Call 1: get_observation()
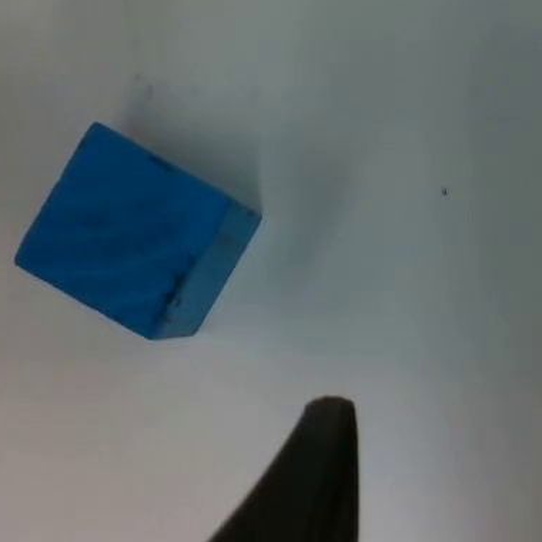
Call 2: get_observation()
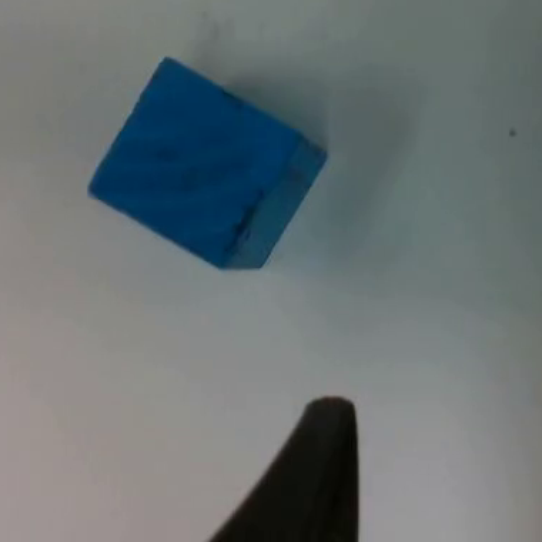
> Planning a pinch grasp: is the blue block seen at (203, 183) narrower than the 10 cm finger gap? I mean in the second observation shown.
Yep.
